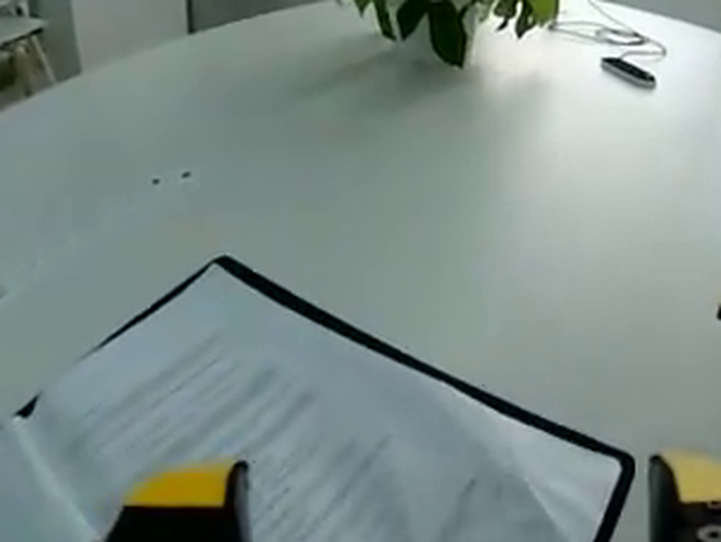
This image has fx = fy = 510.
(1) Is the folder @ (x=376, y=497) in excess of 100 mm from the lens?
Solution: Yes
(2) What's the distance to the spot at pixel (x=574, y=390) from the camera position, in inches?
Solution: 10.8 in
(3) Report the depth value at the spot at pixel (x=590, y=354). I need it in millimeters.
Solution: 293 mm
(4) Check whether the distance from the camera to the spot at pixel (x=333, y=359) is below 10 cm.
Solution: No
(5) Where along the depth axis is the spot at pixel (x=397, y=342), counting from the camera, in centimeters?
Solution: 31.3 cm
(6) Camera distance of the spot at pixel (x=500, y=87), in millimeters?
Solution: 663 mm
